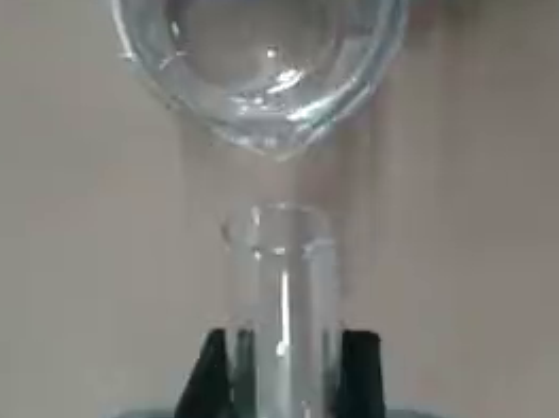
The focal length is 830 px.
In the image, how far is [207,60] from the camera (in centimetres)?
22.1

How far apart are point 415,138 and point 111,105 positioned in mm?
116

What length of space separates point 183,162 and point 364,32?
0.385 feet

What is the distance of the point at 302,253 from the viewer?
14.1 centimetres

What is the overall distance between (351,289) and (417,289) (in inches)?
1.03

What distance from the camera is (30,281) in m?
0.32

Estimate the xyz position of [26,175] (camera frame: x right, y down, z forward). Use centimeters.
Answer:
(-9.3, -1.3, 31.3)

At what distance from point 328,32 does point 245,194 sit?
10.8 cm

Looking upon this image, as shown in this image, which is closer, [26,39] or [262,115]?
[262,115]

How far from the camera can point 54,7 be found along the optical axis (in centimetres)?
30.3

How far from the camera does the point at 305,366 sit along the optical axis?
141mm

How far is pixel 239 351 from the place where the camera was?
14.2 centimetres

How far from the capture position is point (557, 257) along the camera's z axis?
0.33m

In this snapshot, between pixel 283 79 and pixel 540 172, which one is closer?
pixel 283 79

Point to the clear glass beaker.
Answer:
(260, 1)

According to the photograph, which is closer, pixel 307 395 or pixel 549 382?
pixel 307 395

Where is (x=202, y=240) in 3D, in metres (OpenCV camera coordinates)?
(-0.028, 0.011, 0.320)

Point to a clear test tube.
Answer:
(283, 300)

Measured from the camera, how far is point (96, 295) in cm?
32.1
